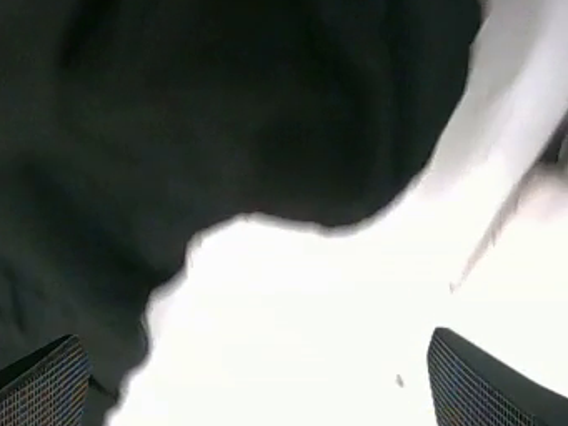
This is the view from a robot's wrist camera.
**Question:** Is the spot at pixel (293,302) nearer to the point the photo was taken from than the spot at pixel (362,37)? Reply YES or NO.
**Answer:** NO

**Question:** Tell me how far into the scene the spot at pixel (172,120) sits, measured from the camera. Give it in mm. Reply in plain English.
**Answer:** Looks like 220 millimeters.

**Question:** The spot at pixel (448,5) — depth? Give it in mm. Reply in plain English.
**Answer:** It's 186 millimeters away.

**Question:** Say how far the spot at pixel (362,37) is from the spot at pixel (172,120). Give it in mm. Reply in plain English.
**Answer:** Close to 68 millimeters.

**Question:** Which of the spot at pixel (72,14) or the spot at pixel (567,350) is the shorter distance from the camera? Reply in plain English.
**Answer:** The spot at pixel (72,14), by the look of it.

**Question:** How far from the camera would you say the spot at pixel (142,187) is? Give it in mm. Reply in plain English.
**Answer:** Depth: 263 millimeters.

